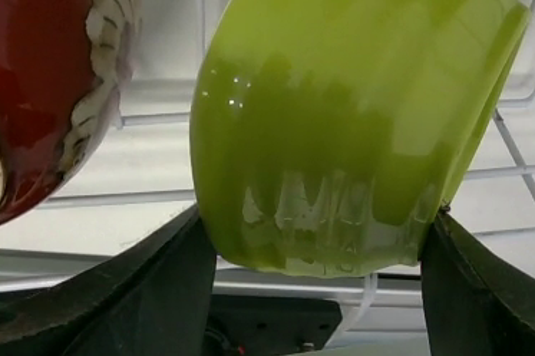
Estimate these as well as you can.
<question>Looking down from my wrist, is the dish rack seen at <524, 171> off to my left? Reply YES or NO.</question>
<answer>NO</answer>
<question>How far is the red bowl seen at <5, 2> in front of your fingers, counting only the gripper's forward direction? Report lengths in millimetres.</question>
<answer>12 mm</answer>
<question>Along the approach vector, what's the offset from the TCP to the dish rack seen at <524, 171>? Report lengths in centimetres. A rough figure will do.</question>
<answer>10 cm</answer>
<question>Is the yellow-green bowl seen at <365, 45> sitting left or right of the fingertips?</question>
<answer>right</answer>
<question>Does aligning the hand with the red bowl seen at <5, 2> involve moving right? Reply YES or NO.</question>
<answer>NO</answer>
